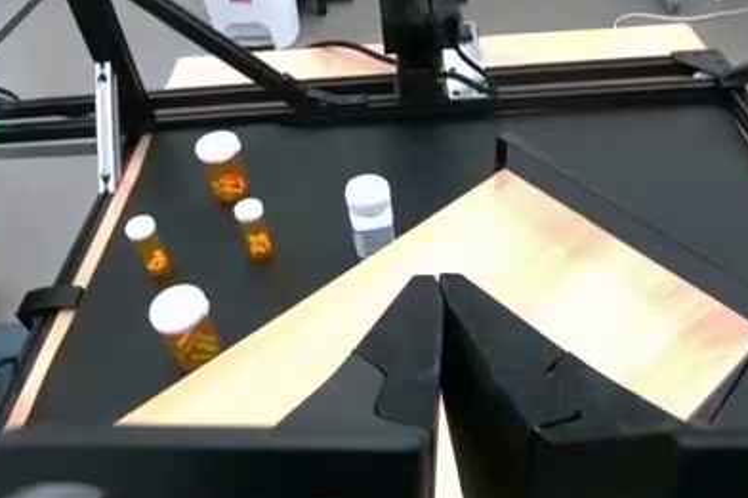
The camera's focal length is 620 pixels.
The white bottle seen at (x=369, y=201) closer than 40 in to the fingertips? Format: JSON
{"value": true}
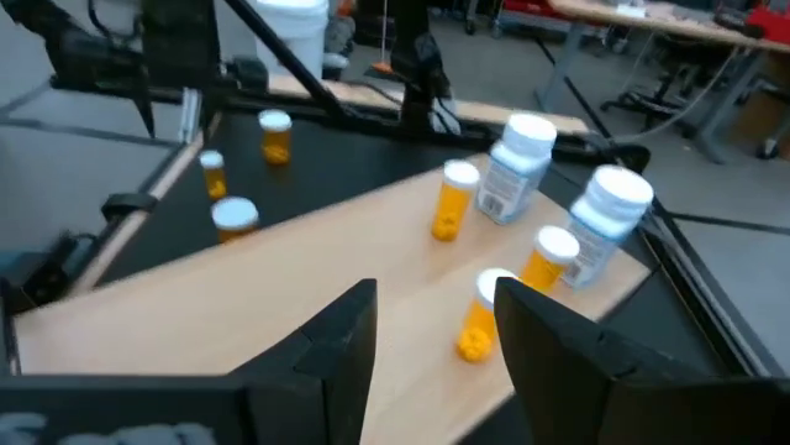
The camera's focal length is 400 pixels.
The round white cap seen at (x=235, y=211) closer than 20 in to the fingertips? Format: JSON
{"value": true}
